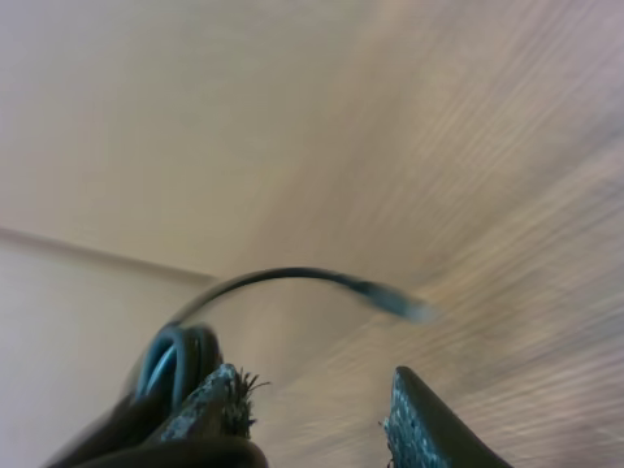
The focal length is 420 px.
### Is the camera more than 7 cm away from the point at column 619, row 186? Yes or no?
yes

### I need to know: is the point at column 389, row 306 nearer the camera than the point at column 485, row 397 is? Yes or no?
no

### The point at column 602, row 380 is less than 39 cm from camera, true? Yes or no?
yes

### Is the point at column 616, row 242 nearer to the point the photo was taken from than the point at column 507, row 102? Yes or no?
yes

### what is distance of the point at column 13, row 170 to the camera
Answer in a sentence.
The photo places the point at column 13, row 170 at a depth of 70.0 cm.

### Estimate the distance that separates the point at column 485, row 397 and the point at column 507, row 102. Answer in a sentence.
The distance separating the point at column 485, row 397 and the point at column 507, row 102 is roughly 17.4 cm.

